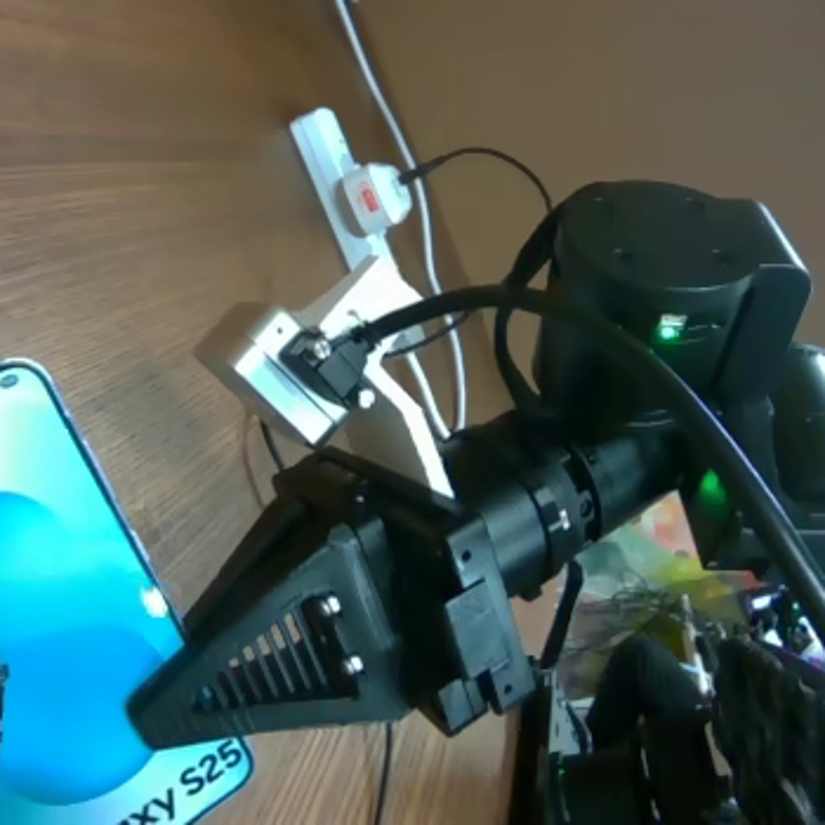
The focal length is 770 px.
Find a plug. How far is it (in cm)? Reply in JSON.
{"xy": [373, 192], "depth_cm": 56.7}
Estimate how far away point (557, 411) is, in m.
0.25
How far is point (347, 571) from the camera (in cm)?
21.3
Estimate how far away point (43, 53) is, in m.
0.34
